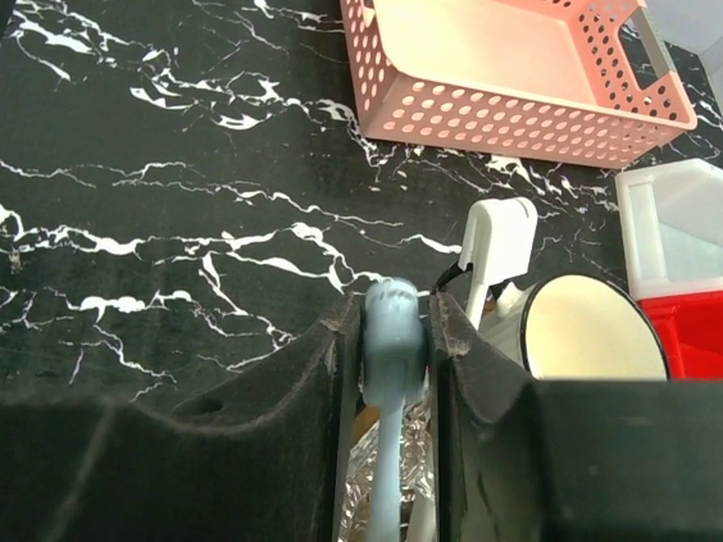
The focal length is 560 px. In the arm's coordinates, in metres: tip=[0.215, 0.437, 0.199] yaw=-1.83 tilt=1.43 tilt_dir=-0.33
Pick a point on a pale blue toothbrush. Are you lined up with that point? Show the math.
Pale blue toothbrush: pixel (390, 369)
Going straight down, the gripper lands at: (392, 305)
Offset right in the picture: about -0.004 m
Offset up in the picture: about -0.021 m
Picture right, in the arm's axes = (cos(yaw), sin(yaw)) = (cos(-1.83), sin(-1.83)) = (-0.256, -0.967)
Picture up, in the arm's axes = (-sin(yaw), cos(yaw)) = (0.967, -0.256)
Move = offset right * picture right + offset up * picture up = -0.004 * (-0.256, -0.967) + (-0.021) * (0.967, -0.256) = (-0.019, 0.009) m
New position = tip + move = (0.215, 0.437) + (-0.019, 0.009) = (0.196, 0.446) m
Distance to move = sqrt((-0.019)^2 + 0.009^2) = 0.021 m
Lined up (within 0.02 m)? 0.021 >= 0.02, so no
